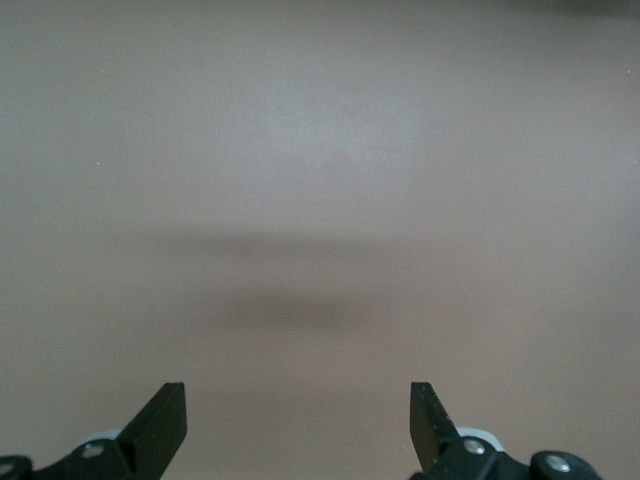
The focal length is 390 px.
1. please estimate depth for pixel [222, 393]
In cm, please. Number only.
52.5
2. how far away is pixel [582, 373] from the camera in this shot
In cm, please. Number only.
55.2
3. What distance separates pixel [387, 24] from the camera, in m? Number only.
0.461
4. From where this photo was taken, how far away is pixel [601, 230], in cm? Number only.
51.9
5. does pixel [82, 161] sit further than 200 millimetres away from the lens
yes
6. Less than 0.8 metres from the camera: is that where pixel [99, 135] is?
yes
